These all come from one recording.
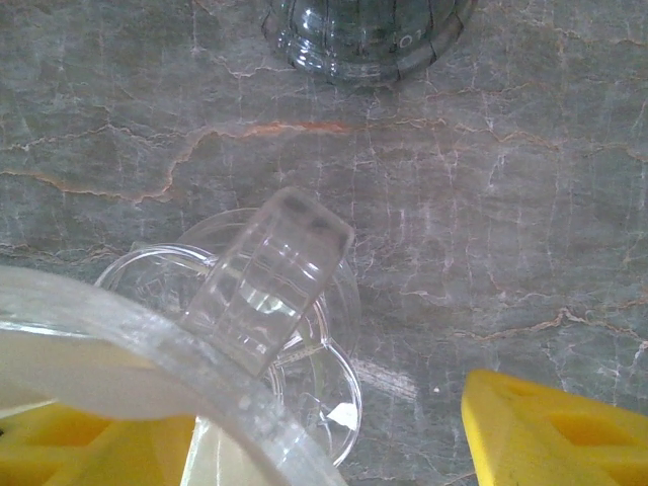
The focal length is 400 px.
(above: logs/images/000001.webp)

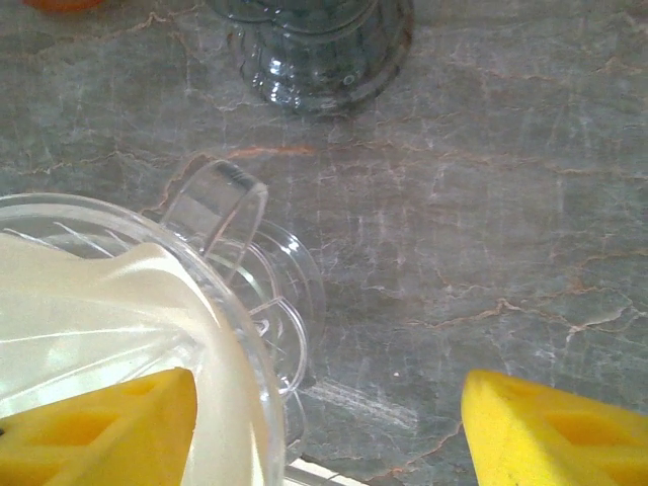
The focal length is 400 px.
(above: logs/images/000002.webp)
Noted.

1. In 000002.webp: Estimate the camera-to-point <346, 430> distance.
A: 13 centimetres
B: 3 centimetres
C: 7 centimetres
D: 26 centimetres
D
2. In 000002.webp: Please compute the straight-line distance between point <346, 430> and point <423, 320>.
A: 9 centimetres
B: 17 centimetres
A
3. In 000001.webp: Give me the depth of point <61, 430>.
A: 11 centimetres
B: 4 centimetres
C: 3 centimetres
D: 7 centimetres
D
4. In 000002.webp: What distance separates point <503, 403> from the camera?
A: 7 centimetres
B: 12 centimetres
A
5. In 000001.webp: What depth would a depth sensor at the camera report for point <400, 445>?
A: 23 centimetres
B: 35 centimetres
A
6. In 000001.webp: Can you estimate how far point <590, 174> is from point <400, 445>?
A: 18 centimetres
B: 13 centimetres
A
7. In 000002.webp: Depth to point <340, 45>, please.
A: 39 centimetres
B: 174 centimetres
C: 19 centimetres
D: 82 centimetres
C
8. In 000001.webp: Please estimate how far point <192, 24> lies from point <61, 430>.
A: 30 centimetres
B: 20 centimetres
B
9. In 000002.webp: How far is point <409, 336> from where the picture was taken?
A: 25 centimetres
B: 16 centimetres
A
